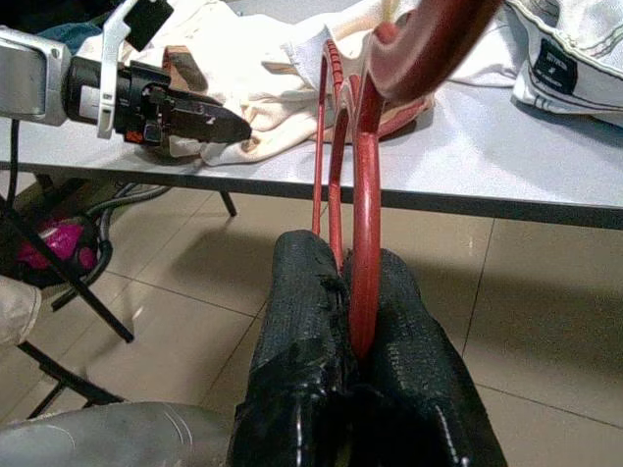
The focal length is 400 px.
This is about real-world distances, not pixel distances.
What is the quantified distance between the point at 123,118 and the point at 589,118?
1.047 feet

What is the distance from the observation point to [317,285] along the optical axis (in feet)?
0.22

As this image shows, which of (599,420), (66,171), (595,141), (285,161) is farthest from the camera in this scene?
(599,420)

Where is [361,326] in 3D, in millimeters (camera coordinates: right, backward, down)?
(8, -61, 14)

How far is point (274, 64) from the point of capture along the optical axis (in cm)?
31.9

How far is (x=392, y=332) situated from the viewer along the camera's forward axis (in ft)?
0.20

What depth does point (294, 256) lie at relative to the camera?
7.8 cm

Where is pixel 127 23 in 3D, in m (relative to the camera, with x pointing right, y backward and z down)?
(-0.130, -0.275, -0.148)

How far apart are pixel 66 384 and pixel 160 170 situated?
999 millimetres

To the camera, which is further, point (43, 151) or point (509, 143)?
point (43, 151)

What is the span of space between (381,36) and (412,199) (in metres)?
0.20

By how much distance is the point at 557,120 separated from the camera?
26.5 cm

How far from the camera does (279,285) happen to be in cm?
7.1

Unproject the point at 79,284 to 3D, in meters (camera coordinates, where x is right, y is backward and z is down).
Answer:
(-0.598, -1.019, 0.131)

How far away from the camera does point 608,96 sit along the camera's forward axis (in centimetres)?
21.9

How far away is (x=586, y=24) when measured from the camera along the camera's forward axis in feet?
0.79

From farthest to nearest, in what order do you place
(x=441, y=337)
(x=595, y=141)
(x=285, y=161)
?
(x=285, y=161), (x=595, y=141), (x=441, y=337)

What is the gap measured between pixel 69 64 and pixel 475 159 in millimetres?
288

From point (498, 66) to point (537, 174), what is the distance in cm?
13.1

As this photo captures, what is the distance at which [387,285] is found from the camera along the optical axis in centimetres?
6.9

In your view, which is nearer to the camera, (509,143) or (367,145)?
(367,145)

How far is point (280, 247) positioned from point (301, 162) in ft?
0.76

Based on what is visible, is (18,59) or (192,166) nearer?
(18,59)
